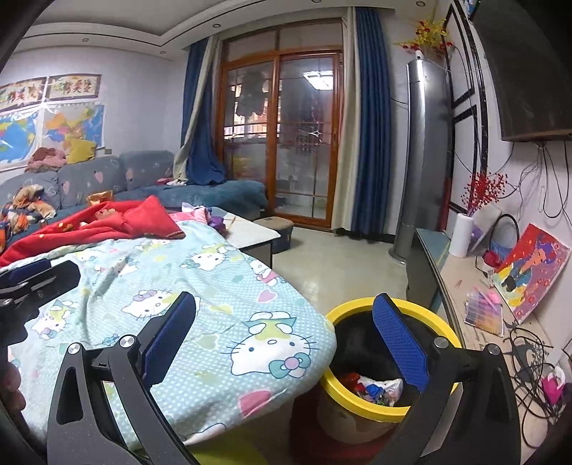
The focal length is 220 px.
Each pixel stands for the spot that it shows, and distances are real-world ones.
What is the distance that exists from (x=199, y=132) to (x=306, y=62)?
1.585m

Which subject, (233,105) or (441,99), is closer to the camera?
(441,99)

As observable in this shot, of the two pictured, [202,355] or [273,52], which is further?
[273,52]

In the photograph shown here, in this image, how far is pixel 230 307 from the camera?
0.304 meters

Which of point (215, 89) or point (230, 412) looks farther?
point (215, 89)

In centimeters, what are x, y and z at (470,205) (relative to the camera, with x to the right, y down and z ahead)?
(87.0, -13.5, 74.5)

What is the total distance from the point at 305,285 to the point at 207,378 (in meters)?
1.221

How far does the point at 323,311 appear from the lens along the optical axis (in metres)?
1.128

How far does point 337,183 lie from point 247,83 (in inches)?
71.50

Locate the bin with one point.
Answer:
(390, 361)

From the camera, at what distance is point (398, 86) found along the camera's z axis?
5.095 ft

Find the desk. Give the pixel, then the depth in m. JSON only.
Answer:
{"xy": [461, 286], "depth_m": 0.553}

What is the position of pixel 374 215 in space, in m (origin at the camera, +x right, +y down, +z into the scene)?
(0.864, -0.188, 1.978)

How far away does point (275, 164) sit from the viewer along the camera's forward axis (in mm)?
2535

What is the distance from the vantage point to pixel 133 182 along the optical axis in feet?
7.438

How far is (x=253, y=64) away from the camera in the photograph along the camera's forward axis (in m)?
2.212

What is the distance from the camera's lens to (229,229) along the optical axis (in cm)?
105.3

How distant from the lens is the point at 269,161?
2.520m

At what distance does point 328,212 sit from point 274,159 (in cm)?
90.3
